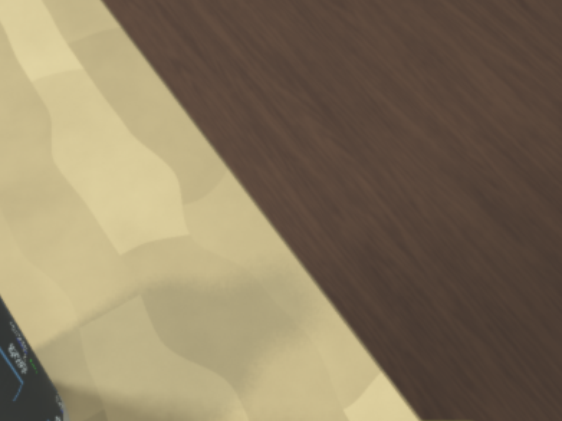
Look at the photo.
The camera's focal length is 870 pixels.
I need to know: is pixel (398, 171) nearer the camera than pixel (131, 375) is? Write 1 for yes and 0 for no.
0
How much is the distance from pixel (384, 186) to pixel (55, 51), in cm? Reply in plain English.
The actual distance between pixel (384, 186) and pixel (55, 51) is close to 107.4 centimetres.
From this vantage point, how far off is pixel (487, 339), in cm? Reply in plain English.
Seen from the camera, pixel (487, 339) lies at a depth of 140.5 centimetres.
